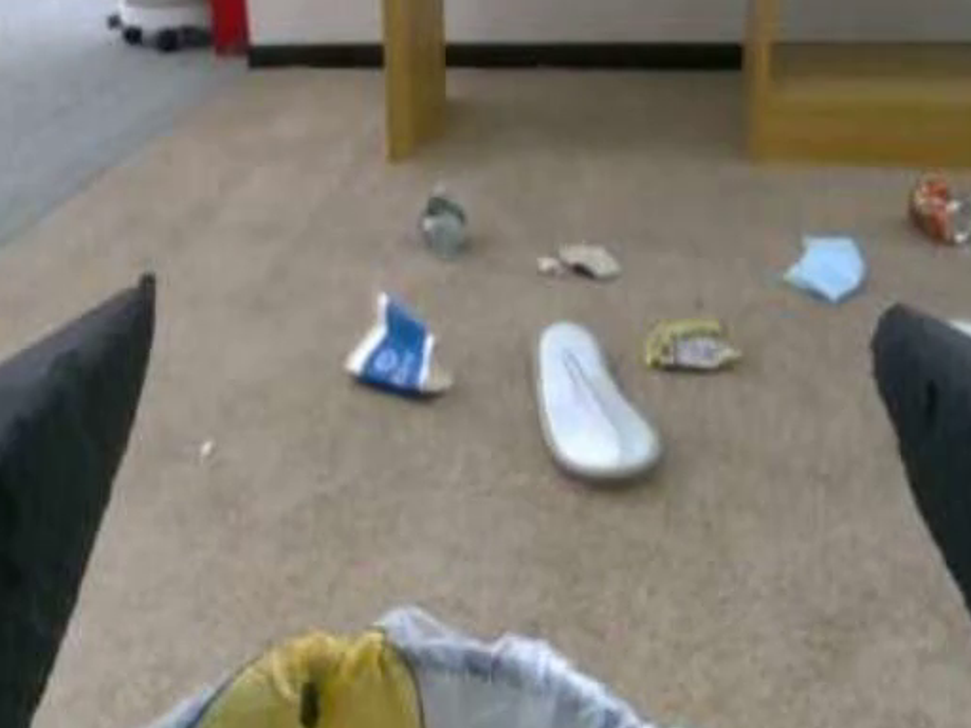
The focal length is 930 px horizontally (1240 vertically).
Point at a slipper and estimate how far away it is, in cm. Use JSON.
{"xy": [600, 440], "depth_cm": 92.9}
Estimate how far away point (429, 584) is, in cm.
82.2
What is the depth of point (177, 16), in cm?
262.9
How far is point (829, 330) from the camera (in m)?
1.148
